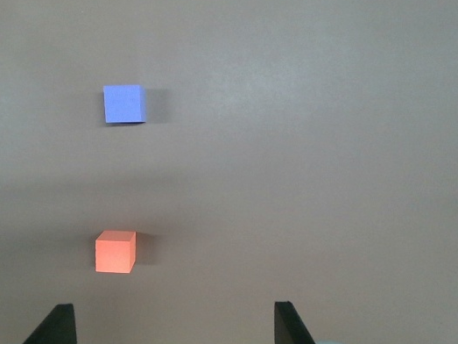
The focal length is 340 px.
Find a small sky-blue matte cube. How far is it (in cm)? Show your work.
Location: (123, 100)
Edges: (104, 103), (144, 103)
Span in pixels = 144 − 104 = 40 px
Physical span ≈ 6.6 cm
Distance from the camera = focal length × physical span ÷ span in pixels = 340 × 6.6 ÷ 40 = 56.1 cm
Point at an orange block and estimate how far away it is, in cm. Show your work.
Location: (114, 244)
Edges: (115, 231), (115, 272)
Span in pixels = 272 − 231 = 41 px
Physical span ≈ 7.7 cm
Distance from the camera = focal length × physical span ÷ span in pixels = 340 × 7.7 ÷ 41 = 63.9 cm
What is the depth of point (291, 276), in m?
0.68
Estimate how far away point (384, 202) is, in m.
0.65
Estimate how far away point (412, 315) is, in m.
0.70
